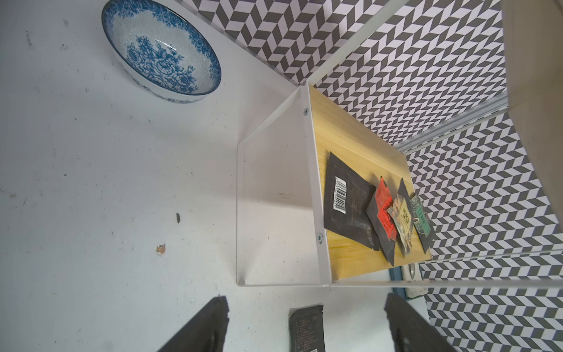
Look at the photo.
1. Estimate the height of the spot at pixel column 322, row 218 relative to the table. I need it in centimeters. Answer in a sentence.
Relative to the table, the height of the spot at pixel column 322, row 218 is 16.7 cm.
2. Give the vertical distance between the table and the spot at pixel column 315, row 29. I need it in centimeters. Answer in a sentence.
Relative to the table, the height of the spot at pixel column 315, row 29 is 11.3 cm.
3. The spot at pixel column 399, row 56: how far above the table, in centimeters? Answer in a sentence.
The spot at pixel column 399, row 56 is 20.2 cm above the table.
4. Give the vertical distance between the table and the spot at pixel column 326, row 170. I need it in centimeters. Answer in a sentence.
Measured up from the table, the spot at pixel column 326, row 170 is at 17.0 cm.
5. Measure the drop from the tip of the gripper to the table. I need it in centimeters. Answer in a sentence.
The fingertips are 20.0 cm off the table.
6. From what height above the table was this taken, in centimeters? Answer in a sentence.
The camera is 28.0 cm above the table.
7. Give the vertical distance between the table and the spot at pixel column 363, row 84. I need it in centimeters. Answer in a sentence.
Relative to the table, the height of the spot at pixel column 363, row 84 is 10.5 cm.
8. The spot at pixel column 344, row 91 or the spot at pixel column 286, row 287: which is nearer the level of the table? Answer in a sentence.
Of the spot at pixel column 344, row 91 and the spot at pixel column 286, row 287, the spot at pixel column 286, row 287 is lower.
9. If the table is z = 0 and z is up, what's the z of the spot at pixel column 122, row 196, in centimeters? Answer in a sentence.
The spot at pixel column 122, row 196 is 0.0 cm above the table.
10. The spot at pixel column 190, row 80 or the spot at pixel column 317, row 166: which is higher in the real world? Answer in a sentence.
The one that's higher is the spot at pixel column 317, row 166.
